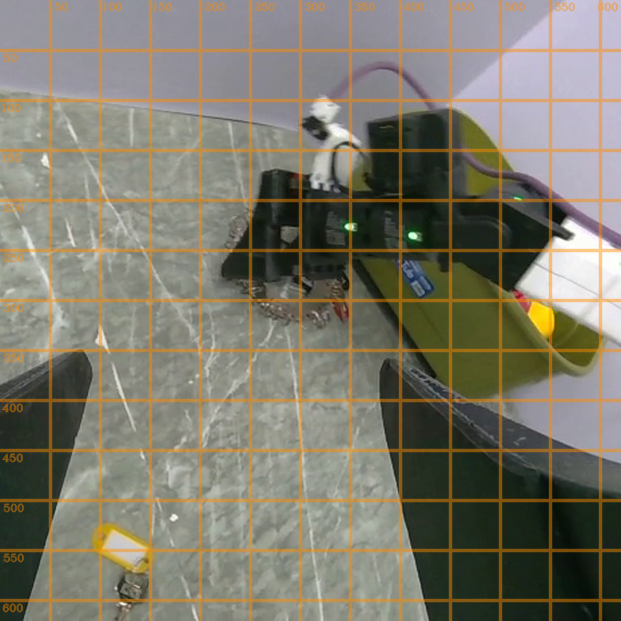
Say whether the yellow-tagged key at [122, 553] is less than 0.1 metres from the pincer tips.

No.

